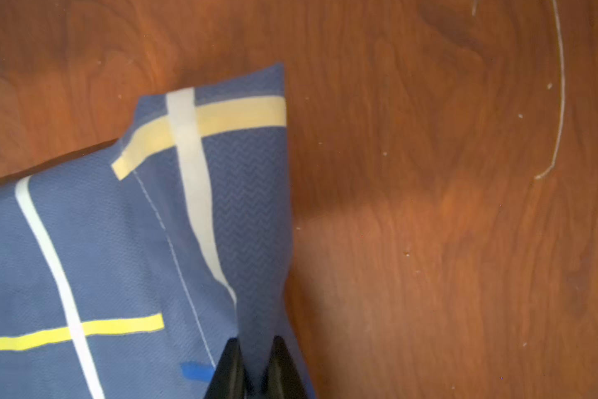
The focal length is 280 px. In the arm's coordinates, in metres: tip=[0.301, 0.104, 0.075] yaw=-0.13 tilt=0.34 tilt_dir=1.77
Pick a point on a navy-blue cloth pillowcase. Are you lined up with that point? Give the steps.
Navy-blue cloth pillowcase: at (45, 273)
Where the gripper would land: (261, 356)
Error right in the picture ≈ -0.139 m
Error up in the picture ≈ -0.005 m (as if seen from straight overhead; perspective puts the point's pixel above the landing spot)
Picture right, in the arm's axes = (cos(yaw), sin(yaw)) = (cos(-0.13), sin(-0.13)) = (0.992, -0.130)
Picture up, in the arm's axes = (-sin(yaw), cos(yaw)) = (0.130, 0.992)
Move = error right * picture right + error up * picture up = -0.139 * (0.992, -0.130) + (-0.005) * (0.130, 0.992) = (-0.139, 0.013) m
Goal = tip + move = (0.301, 0.104) + (-0.139, 0.013) = (0.162, 0.117) m
Distance to move = sqrt((-0.139)^2 + 0.013^2) = 0.140 m
Lined up (within 0.02 m)? 0.140 >= 0.02, so no
